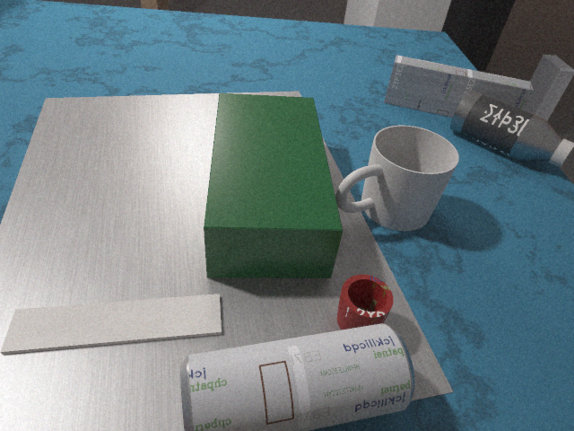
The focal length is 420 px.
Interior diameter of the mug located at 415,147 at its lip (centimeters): 7.4
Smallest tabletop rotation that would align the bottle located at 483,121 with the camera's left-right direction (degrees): 42
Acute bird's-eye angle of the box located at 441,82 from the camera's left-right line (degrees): 16
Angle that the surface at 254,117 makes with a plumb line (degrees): 90
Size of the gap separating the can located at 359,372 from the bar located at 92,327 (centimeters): 3.5
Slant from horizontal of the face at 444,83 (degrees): 90
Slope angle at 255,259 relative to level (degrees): 90
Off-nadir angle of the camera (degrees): 47
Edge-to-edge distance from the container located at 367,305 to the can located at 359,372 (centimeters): 0.6
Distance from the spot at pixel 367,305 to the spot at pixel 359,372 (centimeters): 9.3
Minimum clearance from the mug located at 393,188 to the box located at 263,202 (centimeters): 0.7
